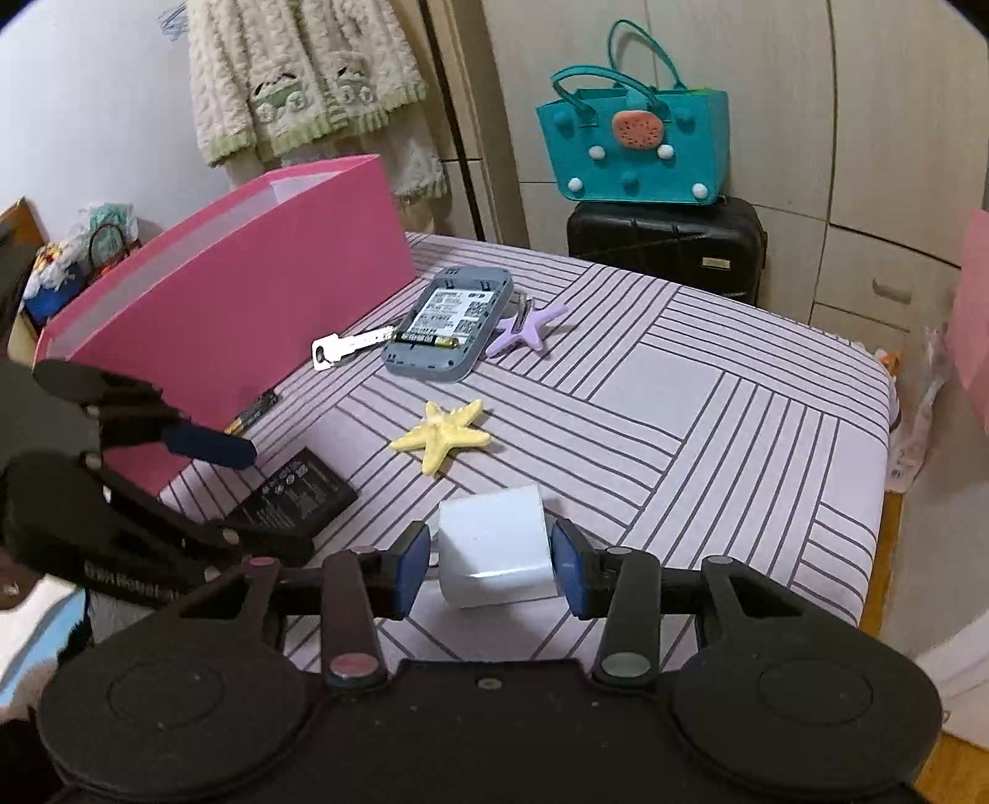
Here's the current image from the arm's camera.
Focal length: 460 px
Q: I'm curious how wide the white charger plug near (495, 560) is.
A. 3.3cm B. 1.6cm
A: A. 3.3cm
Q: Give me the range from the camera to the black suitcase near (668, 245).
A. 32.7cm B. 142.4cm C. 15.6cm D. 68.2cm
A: D. 68.2cm
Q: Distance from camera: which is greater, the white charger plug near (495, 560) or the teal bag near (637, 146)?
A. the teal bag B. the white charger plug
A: A. the teal bag
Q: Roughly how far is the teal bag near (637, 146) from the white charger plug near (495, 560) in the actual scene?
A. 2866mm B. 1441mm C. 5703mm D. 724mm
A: D. 724mm
